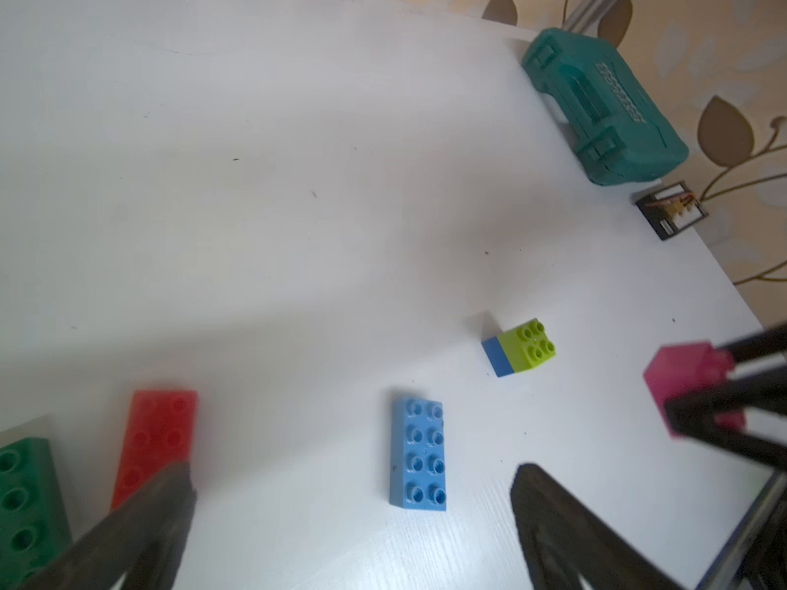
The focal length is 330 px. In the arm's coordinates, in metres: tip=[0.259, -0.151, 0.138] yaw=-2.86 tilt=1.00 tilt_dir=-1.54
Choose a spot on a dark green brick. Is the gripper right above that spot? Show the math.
Dark green brick: pixel (0, 511)
Where the gripper would land: (279, 478)
Error right in the image ≈ -0.123 m
Error up in the image ≈ -0.011 m
Image right, in the arm's axes = (cos(yaw), sin(yaw)) = (cos(-2.86), sin(-2.86)) = (-0.961, -0.278)
Image up, in the arm's axes = (-sin(yaw), cos(yaw)) = (0.278, -0.961)
Move = error right × image right + error up × image up = -0.123 × (-0.961, -0.278) + (-0.011) × (0.278, -0.961) = (0.115, 0.045) m
New position = tip + move = (0.259, -0.151) + (0.115, 0.045) = (0.374, -0.106) m
Length of the move = √(0.115² + 0.045²) = 0.123 m
Lined up (within 0.02 m)? 0.123 ≥ 0.02, so no
